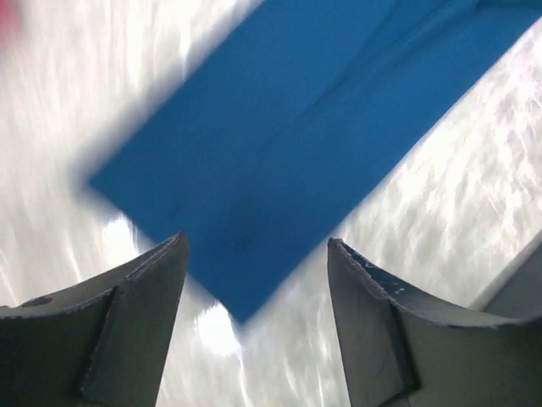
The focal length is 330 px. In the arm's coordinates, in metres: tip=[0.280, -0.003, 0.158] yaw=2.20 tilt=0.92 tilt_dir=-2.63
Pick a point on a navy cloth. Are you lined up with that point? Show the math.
Navy cloth: pixel (318, 93)
Going straight down, the gripper lands at: (237, 229)
Error right in the picture ≈ 0.075 m
Error up in the picture ≈ 0.128 m
Picture right, in the arm's axes = (cos(yaw), sin(yaw)) = (cos(2.20), sin(2.20)) = (-0.589, 0.808)
Picture up, in the arm's axes = (-sin(yaw), cos(yaw)) = (-0.808, -0.589)
Move = error right * picture right + error up * picture up = 0.075 * (-0.589, 0.808) + 0.128 * (-0.808, -0.589) = (-0.148, -0.015) m
Goal = tip + move = (0.280, -0.003) + (-0.148, -0.015) = (0.132, -0.018) m
Distance to move = sqrt((-0.148)^2 + (-0.015)^2) = 0.149 m
Lined up (within 0.02 m)? 0.149 >= 0.02, so no
